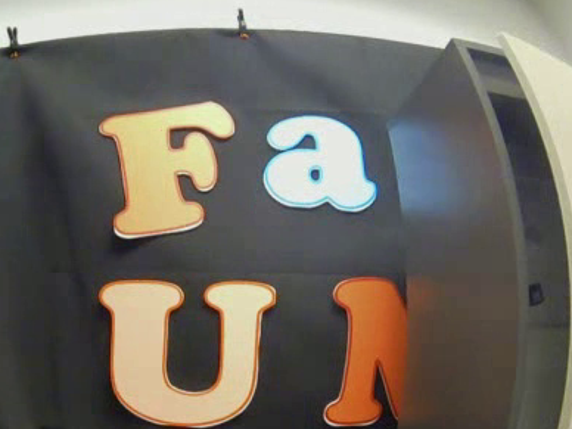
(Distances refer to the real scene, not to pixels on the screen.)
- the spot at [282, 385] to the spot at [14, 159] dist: 32.0 inches
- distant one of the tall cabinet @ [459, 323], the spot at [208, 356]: the spot at [208, 356]
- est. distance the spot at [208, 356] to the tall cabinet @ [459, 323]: 19.7 inches
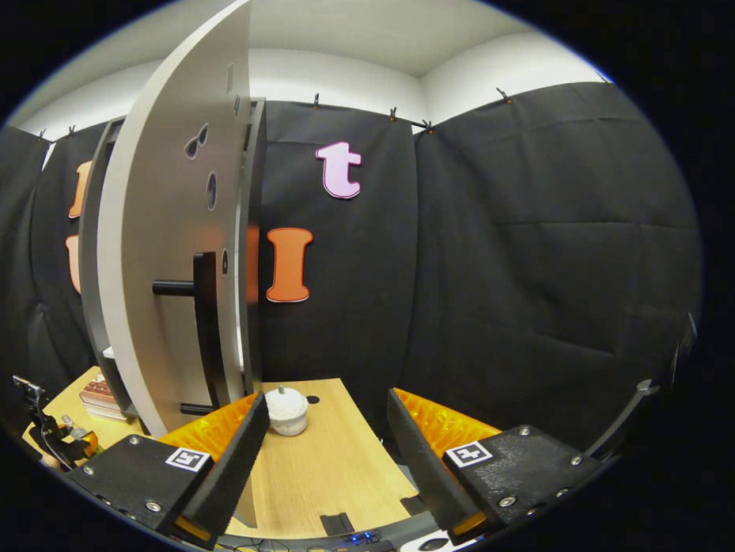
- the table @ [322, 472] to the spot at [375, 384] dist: 10.1 inches
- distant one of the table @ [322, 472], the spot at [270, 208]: the spot at [270, 208]
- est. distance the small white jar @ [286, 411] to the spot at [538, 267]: 12.2 inches
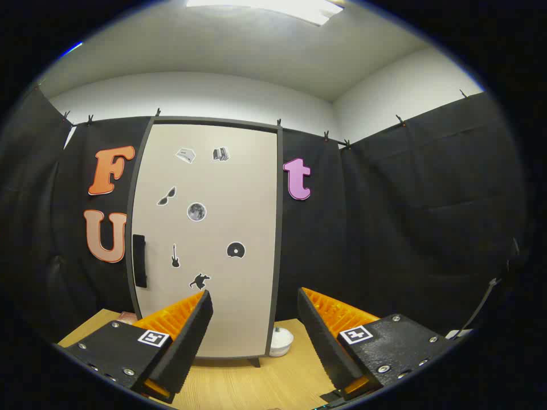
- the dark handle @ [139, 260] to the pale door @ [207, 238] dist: 7.4 inches
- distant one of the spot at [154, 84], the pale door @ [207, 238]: the spot at [154, 84]
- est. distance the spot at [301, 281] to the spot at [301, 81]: 95.4 inches
